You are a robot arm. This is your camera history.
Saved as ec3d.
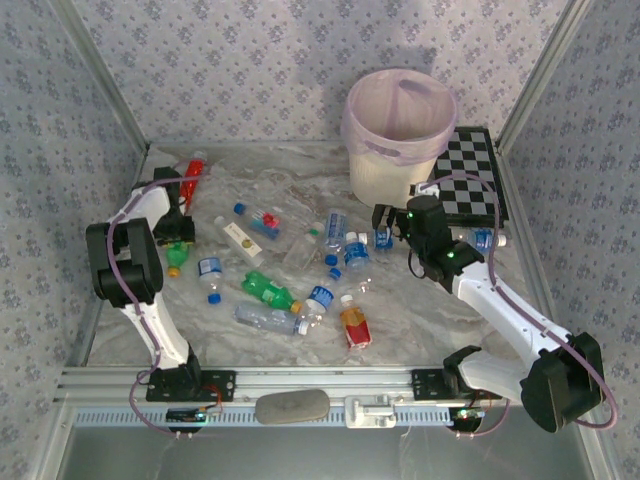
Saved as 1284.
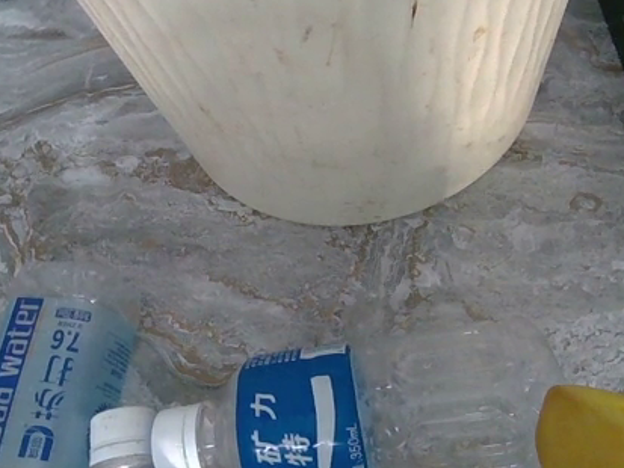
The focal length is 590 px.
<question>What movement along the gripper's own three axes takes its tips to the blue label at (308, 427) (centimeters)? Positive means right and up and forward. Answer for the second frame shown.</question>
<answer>2.3, -9.5, 8.8</answer>
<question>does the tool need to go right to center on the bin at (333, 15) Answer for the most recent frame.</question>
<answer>Yes.</answer>
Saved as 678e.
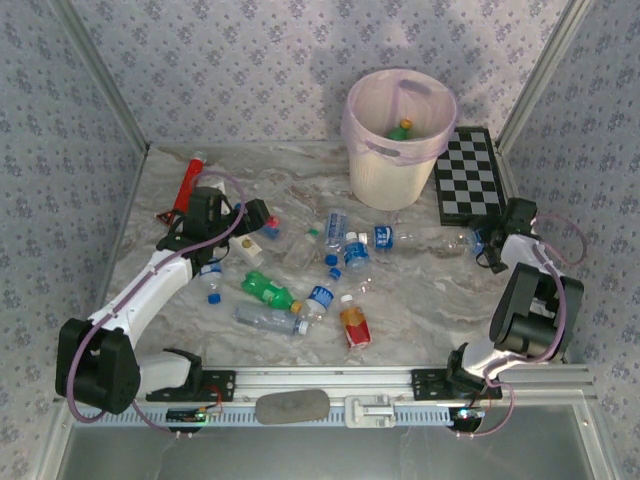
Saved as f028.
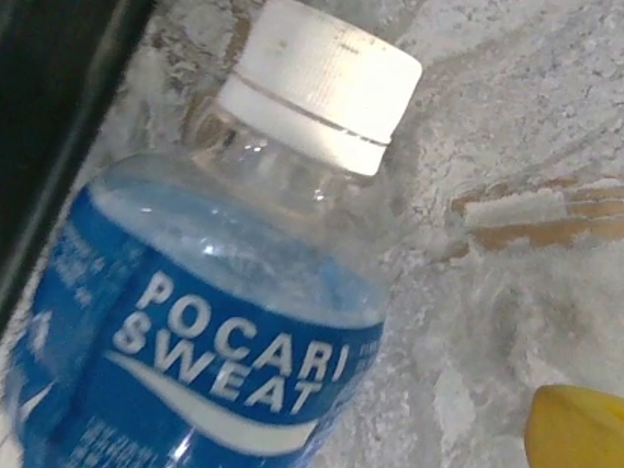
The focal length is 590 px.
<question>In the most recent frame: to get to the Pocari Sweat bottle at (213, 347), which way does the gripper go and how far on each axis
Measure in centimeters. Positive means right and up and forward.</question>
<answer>-0.5, 1.5, -0.1</answer>
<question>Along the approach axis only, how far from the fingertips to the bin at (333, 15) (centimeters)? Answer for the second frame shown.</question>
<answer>11.7</answer>
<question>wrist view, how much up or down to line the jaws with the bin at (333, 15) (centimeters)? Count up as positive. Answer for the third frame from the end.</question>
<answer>4.5</answer>
